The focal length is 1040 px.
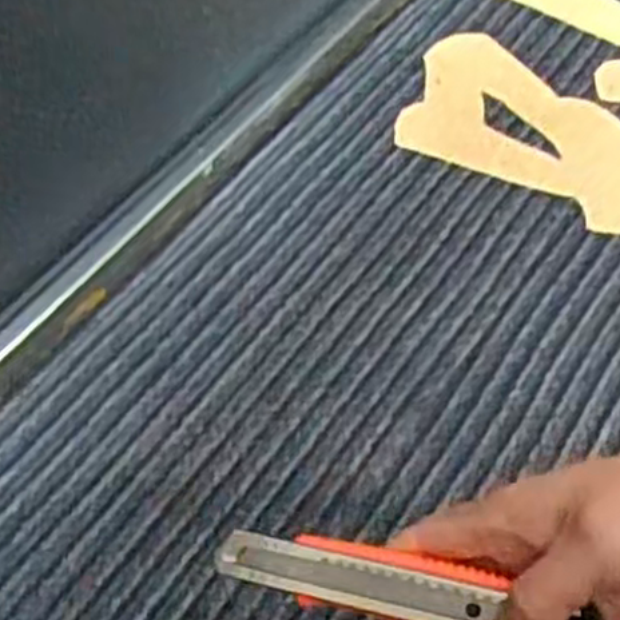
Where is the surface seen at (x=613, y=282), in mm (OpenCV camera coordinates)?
(171, -15, 600)

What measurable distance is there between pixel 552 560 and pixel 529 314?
0.838 ft

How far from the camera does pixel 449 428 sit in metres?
0.529

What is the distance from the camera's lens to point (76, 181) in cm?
53.6

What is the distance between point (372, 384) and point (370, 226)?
0.358ft

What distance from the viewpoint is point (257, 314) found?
1.836 feet

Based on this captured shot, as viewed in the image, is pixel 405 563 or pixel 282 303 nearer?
pixel 405 563

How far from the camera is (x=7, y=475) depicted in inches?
19.14

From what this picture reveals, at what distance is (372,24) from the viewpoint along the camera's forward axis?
694 millimetres

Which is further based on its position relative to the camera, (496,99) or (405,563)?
(496,99)

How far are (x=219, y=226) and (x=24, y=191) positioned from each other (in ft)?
0.385

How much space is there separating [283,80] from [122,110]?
134 millimetres

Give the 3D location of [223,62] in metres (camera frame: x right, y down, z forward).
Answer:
(-0.050, -0.142, 0.611)

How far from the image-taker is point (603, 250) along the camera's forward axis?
615 mm

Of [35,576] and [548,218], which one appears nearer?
[35,576]

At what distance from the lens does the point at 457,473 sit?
51.4cm

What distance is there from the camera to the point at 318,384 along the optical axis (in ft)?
1.763

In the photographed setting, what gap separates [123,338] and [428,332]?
0.162 m

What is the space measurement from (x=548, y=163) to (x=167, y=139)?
23.9cm

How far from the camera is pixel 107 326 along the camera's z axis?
1.792 ft

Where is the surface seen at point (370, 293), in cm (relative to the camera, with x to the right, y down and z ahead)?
(3.3, -0.9, 57.5)

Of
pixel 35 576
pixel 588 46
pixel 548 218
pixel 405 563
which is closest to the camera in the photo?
pixel 405 563

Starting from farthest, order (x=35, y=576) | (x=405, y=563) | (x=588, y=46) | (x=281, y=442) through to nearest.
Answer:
(x=588, y=46)
(x=281, y=442)
(x=35, y=576)
(x=405, y=563)
